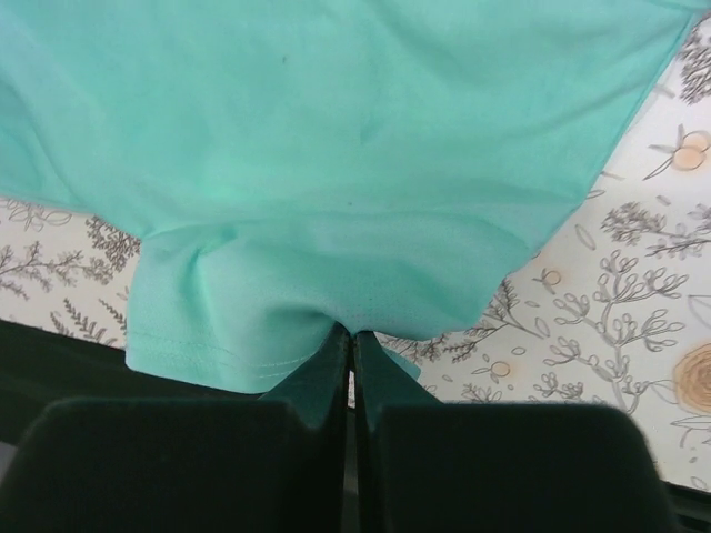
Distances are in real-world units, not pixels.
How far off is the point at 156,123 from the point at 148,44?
37 mm

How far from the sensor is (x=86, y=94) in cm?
22.0

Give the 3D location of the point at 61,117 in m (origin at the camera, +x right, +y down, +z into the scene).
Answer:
(-0.153, -0.080, 0.224)

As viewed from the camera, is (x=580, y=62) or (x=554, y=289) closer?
(x=580, y=62)

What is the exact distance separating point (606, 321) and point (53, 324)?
0.338m

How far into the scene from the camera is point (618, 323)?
20.1 centimetres

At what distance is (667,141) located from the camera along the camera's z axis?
0.564 ft

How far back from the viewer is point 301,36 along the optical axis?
0.187 metres

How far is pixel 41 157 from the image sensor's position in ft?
0.781

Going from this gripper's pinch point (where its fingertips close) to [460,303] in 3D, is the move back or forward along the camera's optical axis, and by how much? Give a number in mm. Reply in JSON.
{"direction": "forward", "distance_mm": 40}

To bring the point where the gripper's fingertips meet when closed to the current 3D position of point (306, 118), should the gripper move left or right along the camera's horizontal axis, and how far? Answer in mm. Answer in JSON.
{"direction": "left", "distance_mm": 21}

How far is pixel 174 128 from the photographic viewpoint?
0.215 meters

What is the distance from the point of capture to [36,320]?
300mm

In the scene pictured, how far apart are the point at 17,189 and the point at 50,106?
0.199ft

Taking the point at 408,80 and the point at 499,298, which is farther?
the point at 499,298

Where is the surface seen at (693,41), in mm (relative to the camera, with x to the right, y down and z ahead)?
(125, -85, 160)

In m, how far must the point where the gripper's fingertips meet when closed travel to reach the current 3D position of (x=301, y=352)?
0.038

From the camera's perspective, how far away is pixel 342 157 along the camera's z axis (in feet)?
0.652

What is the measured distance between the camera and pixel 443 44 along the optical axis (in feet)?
0.566

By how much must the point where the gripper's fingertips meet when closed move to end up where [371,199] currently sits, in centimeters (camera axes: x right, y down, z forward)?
(0.8, -5.2, 4.8)

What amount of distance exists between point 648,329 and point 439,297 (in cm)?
10.1

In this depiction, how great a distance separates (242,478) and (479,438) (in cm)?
1.7

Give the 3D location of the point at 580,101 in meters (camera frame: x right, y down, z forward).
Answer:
(0.089, -0.067, 0.170)

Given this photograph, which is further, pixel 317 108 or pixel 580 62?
pixel 317 108

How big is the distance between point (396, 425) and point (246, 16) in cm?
20.8
